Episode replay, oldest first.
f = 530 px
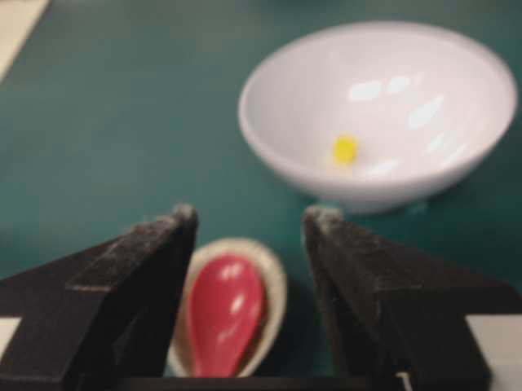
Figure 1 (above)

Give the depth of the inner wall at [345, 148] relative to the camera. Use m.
0.339m

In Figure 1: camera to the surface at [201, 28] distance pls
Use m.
0.538m

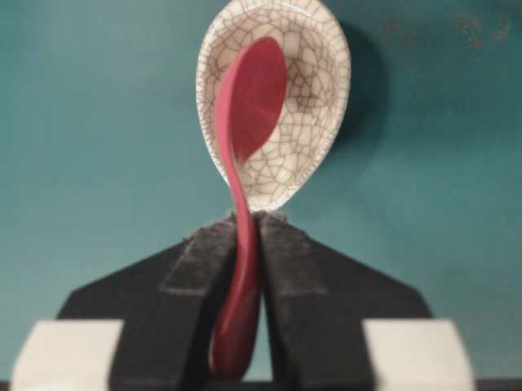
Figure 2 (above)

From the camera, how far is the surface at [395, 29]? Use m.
0.223m

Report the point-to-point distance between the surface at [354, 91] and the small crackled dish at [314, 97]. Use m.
0.020m

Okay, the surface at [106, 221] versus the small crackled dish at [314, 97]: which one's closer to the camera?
the small crackled dish at [314, 97]

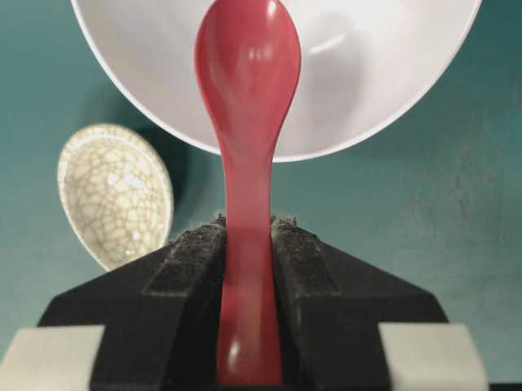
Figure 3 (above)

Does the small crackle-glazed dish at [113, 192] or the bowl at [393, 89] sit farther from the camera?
the small crackle-glazed dish

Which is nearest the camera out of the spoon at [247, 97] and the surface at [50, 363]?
the surface at [50, 363]

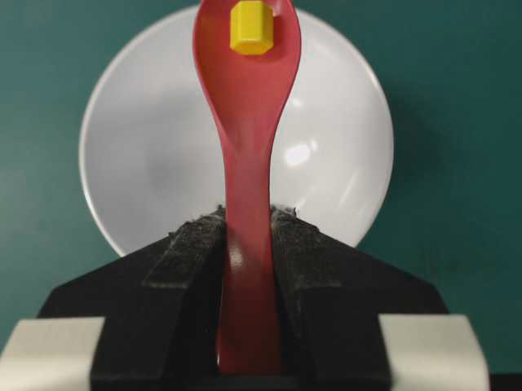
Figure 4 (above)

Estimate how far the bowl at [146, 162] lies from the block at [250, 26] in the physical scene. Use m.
0.153m

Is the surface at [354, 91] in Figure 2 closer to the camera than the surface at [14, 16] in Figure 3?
yes

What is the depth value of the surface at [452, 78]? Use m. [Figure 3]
0.239m

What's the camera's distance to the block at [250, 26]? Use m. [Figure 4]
0.160m

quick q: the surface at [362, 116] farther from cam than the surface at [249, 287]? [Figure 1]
yes

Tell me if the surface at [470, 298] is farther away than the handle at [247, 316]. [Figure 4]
yes

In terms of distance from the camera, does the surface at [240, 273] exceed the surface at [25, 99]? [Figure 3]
no

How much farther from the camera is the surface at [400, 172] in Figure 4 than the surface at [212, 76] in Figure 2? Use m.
0.093m

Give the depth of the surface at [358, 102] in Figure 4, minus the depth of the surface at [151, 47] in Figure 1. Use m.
-0.256m

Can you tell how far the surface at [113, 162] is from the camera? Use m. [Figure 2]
0.261m

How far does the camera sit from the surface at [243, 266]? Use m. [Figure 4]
0.150m

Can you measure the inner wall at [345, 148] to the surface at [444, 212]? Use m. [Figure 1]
0.073m

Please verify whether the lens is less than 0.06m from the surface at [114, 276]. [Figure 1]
no

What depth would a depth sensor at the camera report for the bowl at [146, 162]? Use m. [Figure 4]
0.297m

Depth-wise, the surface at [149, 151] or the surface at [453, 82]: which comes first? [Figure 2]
the surface at [453, 82]

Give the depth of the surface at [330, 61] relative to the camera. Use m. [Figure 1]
0.360m

